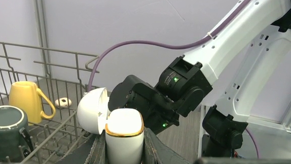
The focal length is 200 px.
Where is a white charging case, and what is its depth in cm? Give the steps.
Location: (124, 149)
Edge pixels: (106, 140), (143, 140)
Span in the image = 143 - 106 = 37 px
Actual span ≈ 2.1 cm
Depth = focal length · actual span / span in the image = 200 · 2.1 / 37 = 11.4 cm
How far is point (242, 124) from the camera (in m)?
0.430
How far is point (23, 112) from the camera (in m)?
0.422
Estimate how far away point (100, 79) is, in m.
0.865
